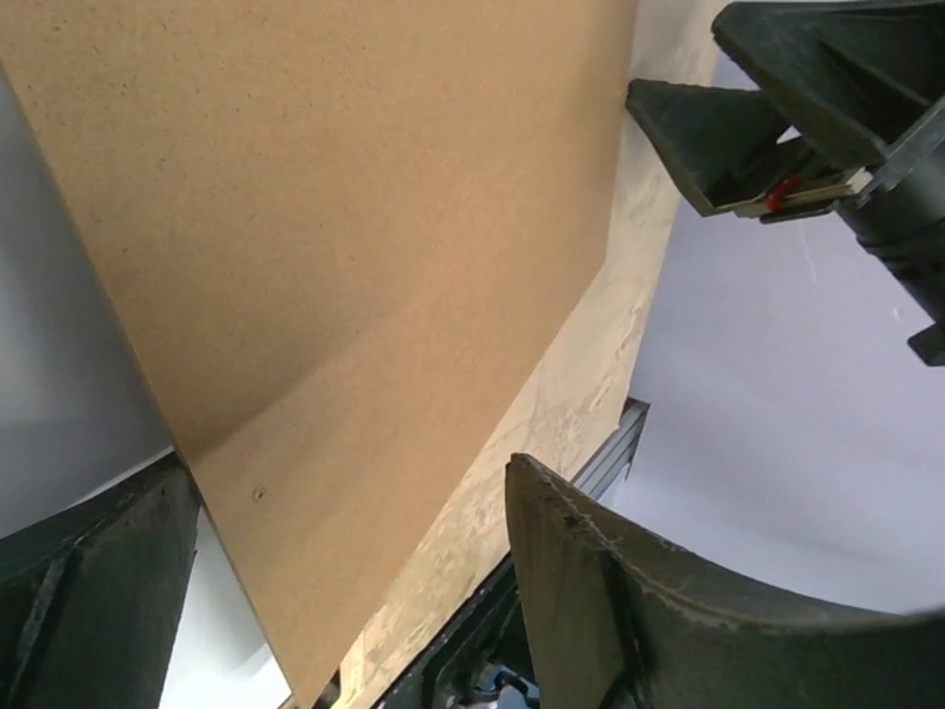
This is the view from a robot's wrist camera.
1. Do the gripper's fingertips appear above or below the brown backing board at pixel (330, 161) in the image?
below
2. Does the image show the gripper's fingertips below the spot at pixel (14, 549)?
no
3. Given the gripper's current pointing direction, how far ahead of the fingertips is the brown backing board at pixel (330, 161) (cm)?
5.5 cm
